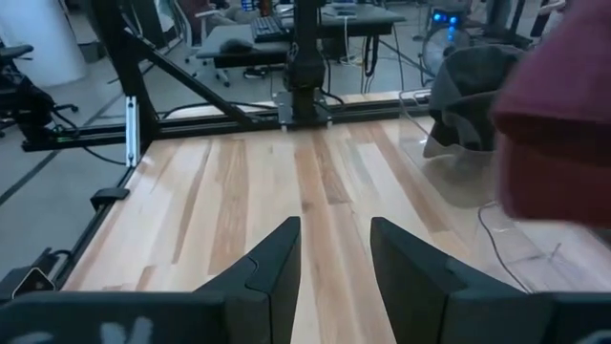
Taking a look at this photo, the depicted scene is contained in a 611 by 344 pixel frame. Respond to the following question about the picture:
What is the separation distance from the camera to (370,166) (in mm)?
592

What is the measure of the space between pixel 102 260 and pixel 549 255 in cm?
60.0

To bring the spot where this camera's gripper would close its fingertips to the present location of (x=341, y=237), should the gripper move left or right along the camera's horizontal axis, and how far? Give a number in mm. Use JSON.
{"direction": "right", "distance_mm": 39}

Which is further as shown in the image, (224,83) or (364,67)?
(224,83)

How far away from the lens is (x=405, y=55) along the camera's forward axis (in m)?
3.714

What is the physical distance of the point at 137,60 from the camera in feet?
2.017

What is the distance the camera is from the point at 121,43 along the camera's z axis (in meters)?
0.590

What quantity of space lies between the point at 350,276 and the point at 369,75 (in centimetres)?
148.7

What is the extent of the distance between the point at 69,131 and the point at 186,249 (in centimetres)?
52.3

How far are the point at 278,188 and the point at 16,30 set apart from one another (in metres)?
4.498

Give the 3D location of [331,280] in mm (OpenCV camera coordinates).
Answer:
(31, 133, 387)

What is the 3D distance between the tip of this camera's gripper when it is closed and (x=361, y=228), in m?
0.362

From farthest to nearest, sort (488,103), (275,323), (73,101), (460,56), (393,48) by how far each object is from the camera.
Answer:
(393,48)
(73,101)
(460,56)
(488,103)
(275,323)

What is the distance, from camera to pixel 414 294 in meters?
0.072

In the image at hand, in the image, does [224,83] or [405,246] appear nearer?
[405,246]

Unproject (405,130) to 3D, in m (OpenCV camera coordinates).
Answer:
(0.225, -0.098, 0.706)

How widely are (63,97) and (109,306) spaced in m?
4.453

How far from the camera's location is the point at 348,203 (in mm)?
507

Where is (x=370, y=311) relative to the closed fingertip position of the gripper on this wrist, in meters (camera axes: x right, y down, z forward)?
(0.063, 0.138, 0.242)

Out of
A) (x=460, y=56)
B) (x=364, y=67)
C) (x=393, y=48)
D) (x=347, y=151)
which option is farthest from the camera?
(x=393, y=48)

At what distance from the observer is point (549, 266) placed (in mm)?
390

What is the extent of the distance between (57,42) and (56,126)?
12.995ft

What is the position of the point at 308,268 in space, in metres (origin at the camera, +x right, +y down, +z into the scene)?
(0.003, 0.124, 0.402)

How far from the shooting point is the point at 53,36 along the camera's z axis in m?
3.541

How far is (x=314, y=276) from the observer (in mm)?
392

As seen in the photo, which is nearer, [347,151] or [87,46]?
[347,151]

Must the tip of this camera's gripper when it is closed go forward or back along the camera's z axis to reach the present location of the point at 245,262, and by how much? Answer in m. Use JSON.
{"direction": "back", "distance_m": 0.038}
